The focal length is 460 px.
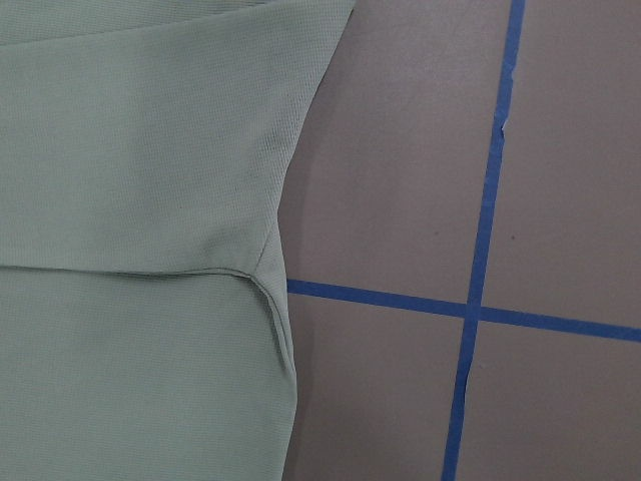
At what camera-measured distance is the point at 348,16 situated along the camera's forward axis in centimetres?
33.2

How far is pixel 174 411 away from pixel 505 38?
1.172 ft

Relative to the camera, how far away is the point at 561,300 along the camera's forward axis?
33.4 centimetres

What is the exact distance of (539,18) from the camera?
1.105ft

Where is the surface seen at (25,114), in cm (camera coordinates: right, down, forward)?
(-21.0, -8.8, 32.8)

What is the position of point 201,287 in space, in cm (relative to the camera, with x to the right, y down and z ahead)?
(-8.5, 3.4, 32.9)

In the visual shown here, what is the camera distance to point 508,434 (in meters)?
0.333

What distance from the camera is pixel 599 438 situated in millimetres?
334

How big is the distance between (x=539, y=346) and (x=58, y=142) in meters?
0.373

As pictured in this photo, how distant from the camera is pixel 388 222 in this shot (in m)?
0.333

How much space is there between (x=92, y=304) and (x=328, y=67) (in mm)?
238

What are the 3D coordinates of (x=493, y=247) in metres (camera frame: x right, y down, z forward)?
(0.124, 0.006, 0.334)

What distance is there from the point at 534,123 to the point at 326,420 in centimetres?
26.1

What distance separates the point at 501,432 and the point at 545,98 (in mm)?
243

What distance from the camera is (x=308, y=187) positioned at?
1.095 ft

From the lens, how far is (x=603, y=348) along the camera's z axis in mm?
335

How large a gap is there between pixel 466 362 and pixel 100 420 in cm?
26.2

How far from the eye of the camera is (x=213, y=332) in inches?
12.92
